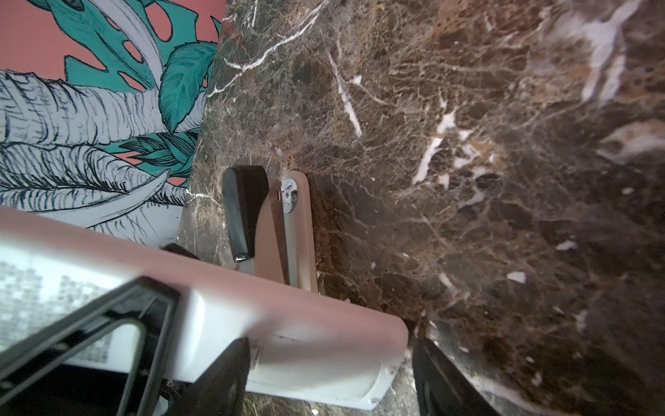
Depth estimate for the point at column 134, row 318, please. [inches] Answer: 3.1in from the camera.
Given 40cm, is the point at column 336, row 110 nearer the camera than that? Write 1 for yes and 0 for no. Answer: 1
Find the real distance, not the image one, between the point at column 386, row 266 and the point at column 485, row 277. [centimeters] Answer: Somewhere around 5.1cm.
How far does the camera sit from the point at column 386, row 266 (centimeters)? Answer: It's roughly 14.1cm from the lens.
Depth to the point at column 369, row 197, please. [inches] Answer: It's roughly 6.1in from the lens.
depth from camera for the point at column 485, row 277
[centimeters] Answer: Roughly 10.7cm from the viewpoint.
